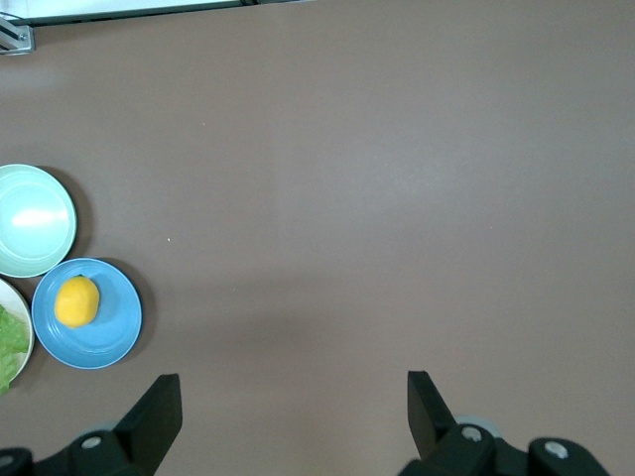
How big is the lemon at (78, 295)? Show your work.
True span: about 8.6 cm
Edge pixels: (69, 327), (85, 277)
Apparent span = sqrt((85 - 69)^2 + (327 - 277)^2) = 52 px
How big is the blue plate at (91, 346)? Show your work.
True span: about 19.6 cm
Edge pixels: (86, 258), (86, 368)
Apparent span = 368 - 258 = 110 px
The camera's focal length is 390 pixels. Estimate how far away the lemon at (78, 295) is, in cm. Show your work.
Distance = focal length * true span / apparent span = 390 * 8.6 / 52 = 64.5 cm
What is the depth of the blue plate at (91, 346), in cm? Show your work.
Distance = focal length * true span / apparent span = 390 * 19.6 / 110 = 69.5 cm
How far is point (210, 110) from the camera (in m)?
0.654
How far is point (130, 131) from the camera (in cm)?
66.3
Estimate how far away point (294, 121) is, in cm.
64.8
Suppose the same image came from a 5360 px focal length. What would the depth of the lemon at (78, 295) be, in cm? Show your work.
Distance = focal length * true span / apparent span = 5360 * 8.6 / 52 = 886.5 cm
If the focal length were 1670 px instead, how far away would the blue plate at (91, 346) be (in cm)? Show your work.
Distance = focal length * true span / apparent span = 1670 * 19.6 / 110 = 297.6 cm
